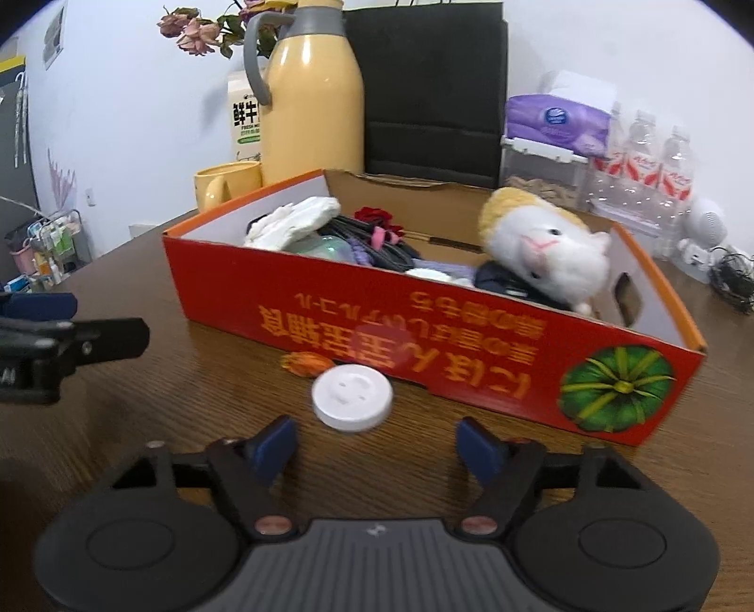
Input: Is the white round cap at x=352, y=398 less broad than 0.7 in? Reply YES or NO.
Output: NO
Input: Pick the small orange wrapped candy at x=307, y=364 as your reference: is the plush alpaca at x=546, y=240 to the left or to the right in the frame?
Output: right
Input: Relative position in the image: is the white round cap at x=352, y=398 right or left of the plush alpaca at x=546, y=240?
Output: left
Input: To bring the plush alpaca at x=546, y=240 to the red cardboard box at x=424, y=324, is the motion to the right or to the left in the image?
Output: left
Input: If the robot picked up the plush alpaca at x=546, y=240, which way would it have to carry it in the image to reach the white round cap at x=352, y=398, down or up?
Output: down
